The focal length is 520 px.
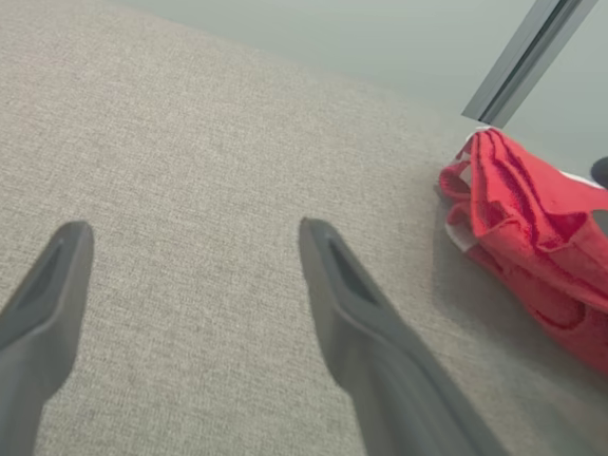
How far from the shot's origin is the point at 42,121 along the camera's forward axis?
251 mm

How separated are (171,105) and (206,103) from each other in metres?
0.024

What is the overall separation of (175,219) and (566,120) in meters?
0.754

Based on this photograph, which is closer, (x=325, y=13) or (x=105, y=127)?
(x=105, y=127)

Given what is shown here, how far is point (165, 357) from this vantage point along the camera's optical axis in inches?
7.32

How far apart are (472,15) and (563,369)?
23.17 inches

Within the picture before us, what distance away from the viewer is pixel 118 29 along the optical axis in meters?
0.379

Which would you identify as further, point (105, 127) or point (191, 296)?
point (105, 127)

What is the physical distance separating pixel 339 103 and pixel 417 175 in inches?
3.66

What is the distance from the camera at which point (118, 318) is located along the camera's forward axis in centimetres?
18.9

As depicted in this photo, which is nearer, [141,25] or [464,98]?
[141,25]

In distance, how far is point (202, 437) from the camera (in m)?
0.174

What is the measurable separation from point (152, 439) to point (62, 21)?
32.0cm

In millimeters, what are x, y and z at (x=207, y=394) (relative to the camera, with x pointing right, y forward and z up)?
(-34, 184, -59)

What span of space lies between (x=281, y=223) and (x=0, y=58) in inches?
7.87

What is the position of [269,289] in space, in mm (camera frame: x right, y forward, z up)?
(-15, 226, -26)

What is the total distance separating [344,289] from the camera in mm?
88

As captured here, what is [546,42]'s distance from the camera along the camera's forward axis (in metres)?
0.760

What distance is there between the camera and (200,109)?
12.42 inches

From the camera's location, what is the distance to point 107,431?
0.162m

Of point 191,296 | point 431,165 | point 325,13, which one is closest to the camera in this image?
point 191,296

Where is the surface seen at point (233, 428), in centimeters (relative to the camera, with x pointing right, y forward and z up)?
(-2.4, 18.0, -6.9)

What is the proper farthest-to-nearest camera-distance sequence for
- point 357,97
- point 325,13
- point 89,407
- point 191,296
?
point 325,13 > point 357,97 > point 191,296 > point 89,407
